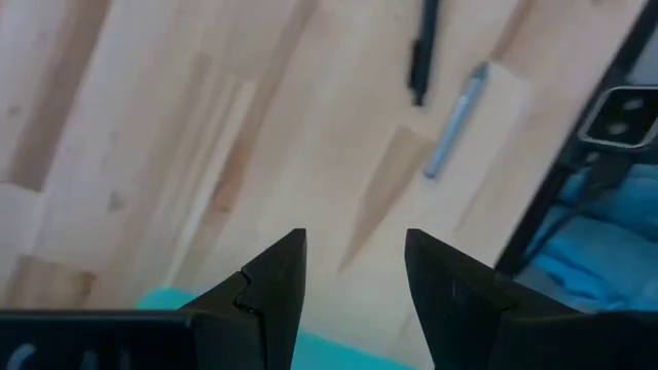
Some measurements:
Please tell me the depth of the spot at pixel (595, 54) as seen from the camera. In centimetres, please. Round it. 25
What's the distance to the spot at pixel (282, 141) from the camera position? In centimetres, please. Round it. 22
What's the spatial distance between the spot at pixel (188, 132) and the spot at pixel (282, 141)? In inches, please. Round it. 2
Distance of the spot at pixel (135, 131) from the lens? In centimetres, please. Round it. 20
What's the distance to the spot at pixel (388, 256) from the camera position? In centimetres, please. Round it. 26
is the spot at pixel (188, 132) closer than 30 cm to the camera Yes.
